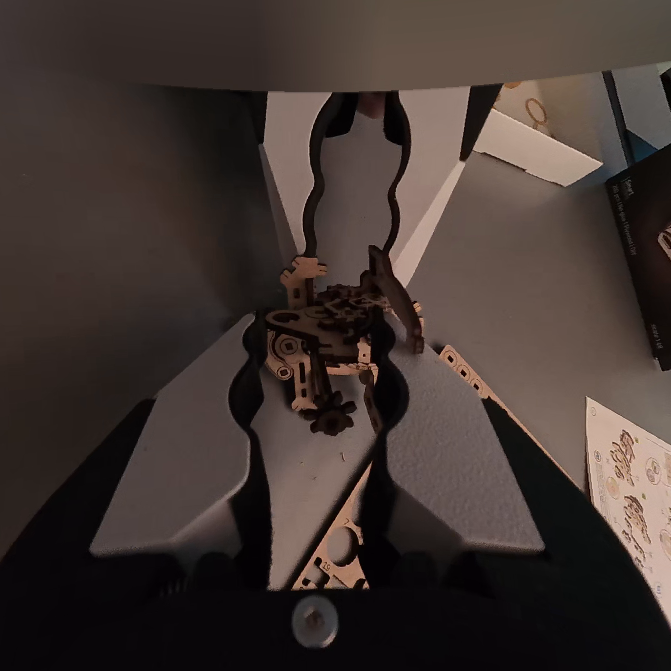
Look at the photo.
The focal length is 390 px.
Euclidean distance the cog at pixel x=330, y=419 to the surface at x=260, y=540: 63 mm.
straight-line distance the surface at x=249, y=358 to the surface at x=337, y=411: 47 mm.
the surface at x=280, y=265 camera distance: 202 mm.
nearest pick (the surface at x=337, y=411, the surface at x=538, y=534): The surface at x=538, y=534.
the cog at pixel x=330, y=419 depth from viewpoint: 144 mm.
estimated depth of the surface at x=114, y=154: 174 mm.
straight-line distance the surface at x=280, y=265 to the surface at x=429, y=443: 142 mm.
